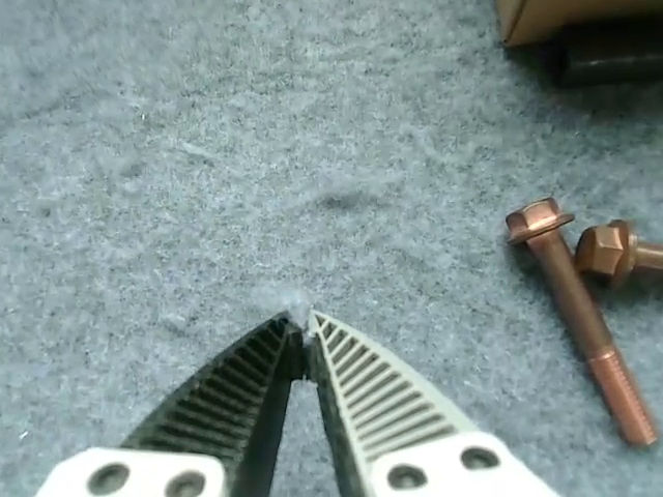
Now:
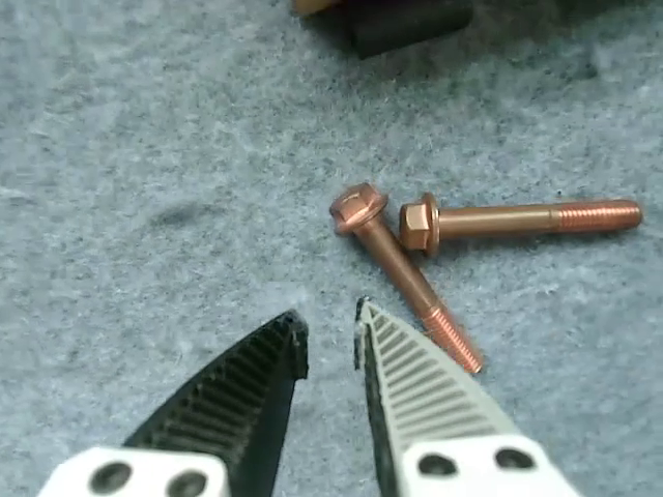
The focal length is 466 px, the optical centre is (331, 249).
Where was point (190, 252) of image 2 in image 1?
[343, 239]
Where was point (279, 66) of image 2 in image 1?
[474, 86]
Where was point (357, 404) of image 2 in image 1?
hidden
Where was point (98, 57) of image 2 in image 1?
[310, 53]
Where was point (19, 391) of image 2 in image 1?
[121, 348]
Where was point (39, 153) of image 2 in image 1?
[229, 123]
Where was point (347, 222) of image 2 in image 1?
[530, 227]
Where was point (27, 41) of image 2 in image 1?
[251, 30]
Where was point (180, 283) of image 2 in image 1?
[325, 268]
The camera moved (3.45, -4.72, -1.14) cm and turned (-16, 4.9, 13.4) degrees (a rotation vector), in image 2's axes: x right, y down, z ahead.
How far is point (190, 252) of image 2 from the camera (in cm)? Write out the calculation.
In image 1: (343, 239)
Lens distortion: small
Without the rotation = (343, 239) rotated by (16, -4.9, -13.4) degrees = (284, 108)
Parallax in y = 108 − 252 = -144 px
Pixels from centre = 108 − 249 = -141 px
Depth = (focal length × move down − pixels from centre × move ahead) ÷ parallax = (466 × (-4.72) − (-141) × (-1.14)) ÷ (-144) = (-2199.52 − 160.74) ÷ (-144) = -2360.26 ÷ (-144) = 16.4 cm
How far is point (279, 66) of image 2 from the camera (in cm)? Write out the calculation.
In image 1: (474, 86)
Lens distortion: small
Without the rotation = (474, 86) rotated by (16, -4.9, -13.4) degrees = (387, -104)
Parallax in y = -104 − 66 = -170 px
Pixels from centre = -104 − 249 = -353 px
Depth = (focal length × move down − pixels from centre × move ahead) ÷ parallax = (466 × (-4.72) − (-353) × (-1.14)) ÷ (-170) = (-2199.52 − 402.42) ÷ (-170) = -2601.94 ÷ (-170) = 15.3 cm
